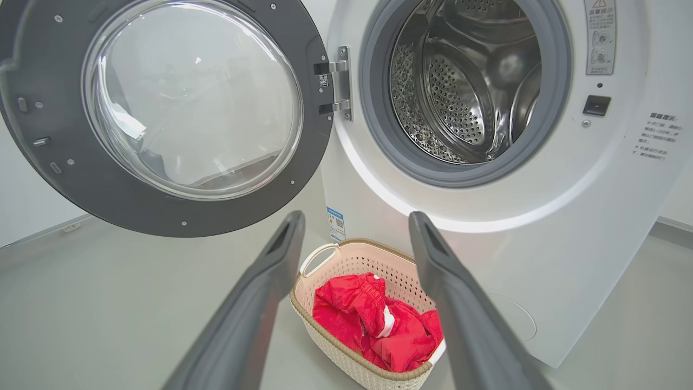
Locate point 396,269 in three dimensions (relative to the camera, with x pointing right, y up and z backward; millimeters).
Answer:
(106, -114, -562)

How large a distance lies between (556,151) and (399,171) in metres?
0.25

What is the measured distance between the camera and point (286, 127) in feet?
1.43

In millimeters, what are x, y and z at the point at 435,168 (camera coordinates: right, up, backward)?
(159, 85, -471)

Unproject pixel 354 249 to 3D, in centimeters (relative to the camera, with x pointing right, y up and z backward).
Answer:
(1.9, -7.5, -59.3)

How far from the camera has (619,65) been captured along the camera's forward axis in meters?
0.26

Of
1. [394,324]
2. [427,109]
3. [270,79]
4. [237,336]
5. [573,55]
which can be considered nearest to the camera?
[237,336]

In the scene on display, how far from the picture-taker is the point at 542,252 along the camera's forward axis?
37.7 centimetres

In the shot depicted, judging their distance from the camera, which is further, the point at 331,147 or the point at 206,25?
the point at 331,147

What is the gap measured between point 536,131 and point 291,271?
37.8 centimetres

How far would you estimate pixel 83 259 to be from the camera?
2.694 feet

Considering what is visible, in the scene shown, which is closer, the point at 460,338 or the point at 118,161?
the point at 460,338

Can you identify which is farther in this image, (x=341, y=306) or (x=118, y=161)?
(x=341, y=306)

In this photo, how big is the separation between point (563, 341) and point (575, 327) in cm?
4.2

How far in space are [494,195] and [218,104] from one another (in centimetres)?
43.3

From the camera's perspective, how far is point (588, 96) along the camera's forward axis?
28.4cm

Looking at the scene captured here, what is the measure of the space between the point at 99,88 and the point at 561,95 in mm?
547

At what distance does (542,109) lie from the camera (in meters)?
0.32

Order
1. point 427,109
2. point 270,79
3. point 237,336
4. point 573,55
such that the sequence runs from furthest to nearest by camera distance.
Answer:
point 427,109 > point 270,79 > point 573,55 > point 237,336

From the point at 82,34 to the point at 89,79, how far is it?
0.05 metres

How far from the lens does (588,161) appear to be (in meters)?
0.31

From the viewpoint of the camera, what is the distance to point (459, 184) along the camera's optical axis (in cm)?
43.4

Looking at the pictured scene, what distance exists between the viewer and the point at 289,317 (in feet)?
2.00
